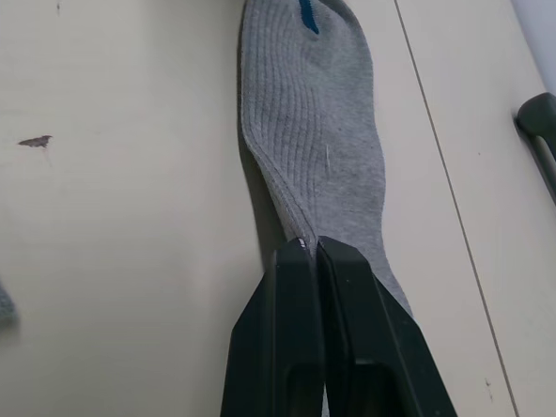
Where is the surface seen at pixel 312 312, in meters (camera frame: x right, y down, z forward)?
(0.006, 0.018, 0.065)

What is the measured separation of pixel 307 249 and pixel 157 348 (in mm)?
50

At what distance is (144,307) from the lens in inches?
4.00

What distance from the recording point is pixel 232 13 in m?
0.159

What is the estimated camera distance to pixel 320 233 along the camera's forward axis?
0.423 feet

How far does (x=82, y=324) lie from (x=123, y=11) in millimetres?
104

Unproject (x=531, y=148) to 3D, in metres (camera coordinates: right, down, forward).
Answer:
(0.281, -0.066, 0.401)

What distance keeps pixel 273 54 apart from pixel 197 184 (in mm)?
66

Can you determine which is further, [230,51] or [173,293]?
[230,51]

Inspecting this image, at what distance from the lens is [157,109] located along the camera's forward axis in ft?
0.408

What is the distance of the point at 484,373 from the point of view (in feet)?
0.629

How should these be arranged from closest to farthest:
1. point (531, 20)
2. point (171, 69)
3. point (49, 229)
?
point (49, 229)
point (171, 69)
point (531, 20)

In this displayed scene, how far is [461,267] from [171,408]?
18.0cm

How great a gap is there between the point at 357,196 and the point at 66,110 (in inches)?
4.08

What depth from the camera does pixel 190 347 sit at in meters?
0.105

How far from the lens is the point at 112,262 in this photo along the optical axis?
0.331 feet

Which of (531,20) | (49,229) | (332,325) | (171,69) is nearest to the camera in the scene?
(332,325)

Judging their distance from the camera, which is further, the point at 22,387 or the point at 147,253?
the point at 147,253

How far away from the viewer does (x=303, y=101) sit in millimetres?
146

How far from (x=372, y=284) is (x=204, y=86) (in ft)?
0.333

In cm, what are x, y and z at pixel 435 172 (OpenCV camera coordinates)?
(10.0, -2.3, 23.2)

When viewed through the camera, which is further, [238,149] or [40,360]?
[238,149]

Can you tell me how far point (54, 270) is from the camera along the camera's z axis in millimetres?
93
